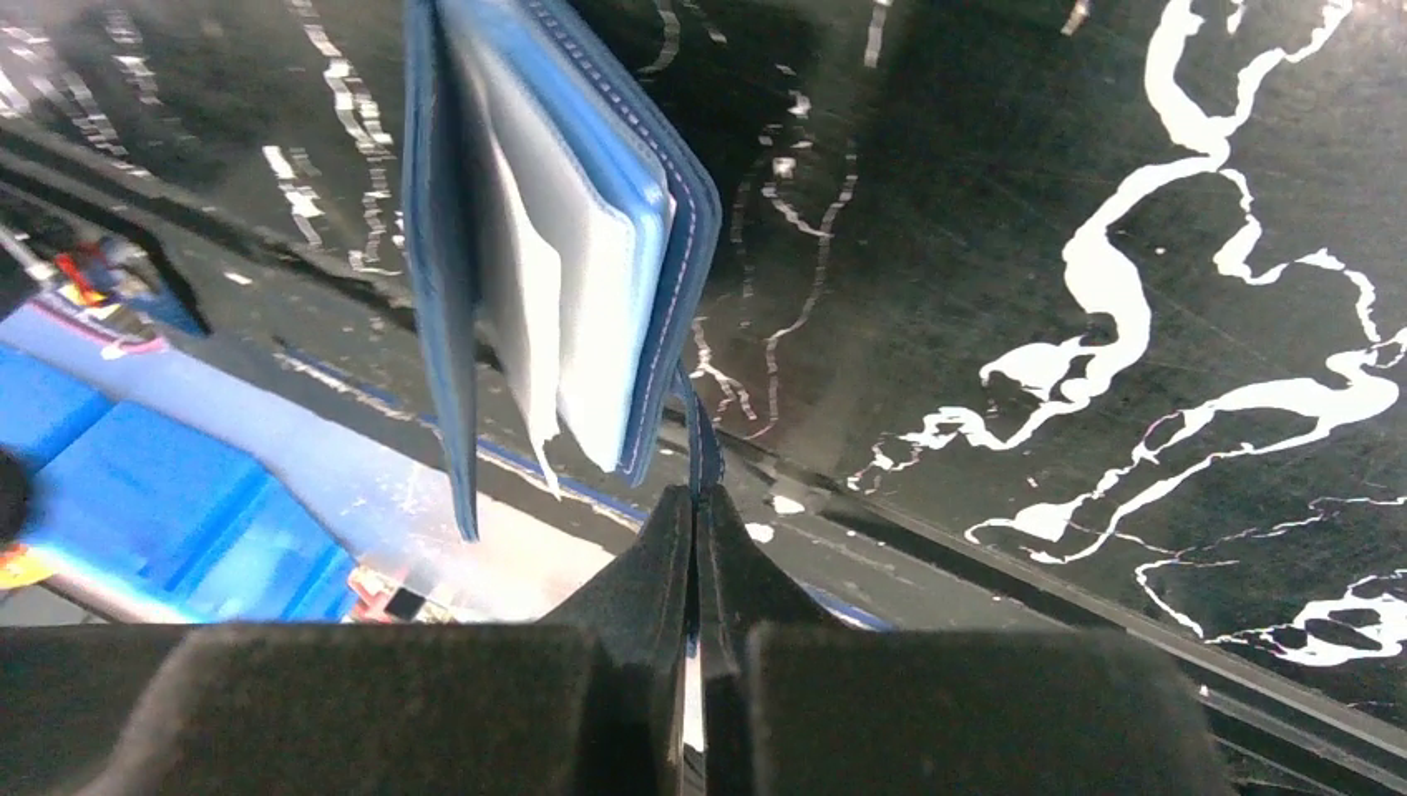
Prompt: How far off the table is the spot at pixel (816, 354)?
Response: Approximately 0 millimetres

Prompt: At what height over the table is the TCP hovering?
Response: Approximately 53 millimetres

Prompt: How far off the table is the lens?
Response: Approximately 116 millimetres

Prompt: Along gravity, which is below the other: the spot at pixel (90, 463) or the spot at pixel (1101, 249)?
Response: The spot at pixel (1101, 249)

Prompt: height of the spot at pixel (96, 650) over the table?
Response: Approximately 127 millimetres

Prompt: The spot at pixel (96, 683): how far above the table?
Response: Approximately 131 millimetres

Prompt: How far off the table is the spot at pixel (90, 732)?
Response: Approximately 138 millimetres

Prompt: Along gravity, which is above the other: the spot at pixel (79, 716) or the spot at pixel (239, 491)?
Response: The spot at pixel (79, 716)

